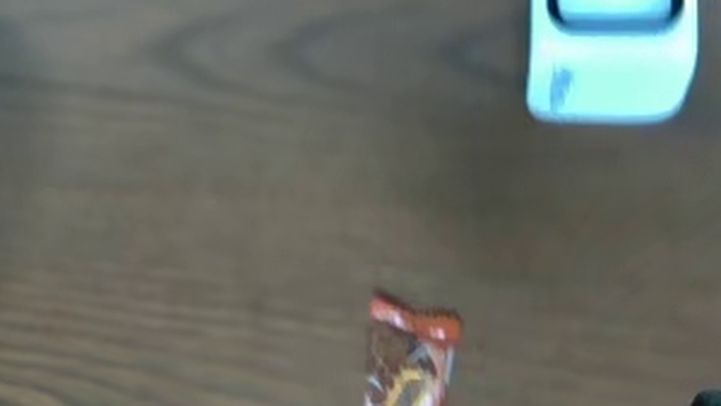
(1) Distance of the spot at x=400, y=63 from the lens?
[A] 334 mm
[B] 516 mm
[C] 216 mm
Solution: B
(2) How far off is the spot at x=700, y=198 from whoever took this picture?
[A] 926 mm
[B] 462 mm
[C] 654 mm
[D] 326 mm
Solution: B
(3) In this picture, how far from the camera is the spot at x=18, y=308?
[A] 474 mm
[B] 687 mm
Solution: A
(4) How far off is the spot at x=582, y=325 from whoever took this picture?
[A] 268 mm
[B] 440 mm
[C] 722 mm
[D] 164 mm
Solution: B
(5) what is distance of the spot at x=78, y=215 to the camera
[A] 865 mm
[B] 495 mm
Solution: B
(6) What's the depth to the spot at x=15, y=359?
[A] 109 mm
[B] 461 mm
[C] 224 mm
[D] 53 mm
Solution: B
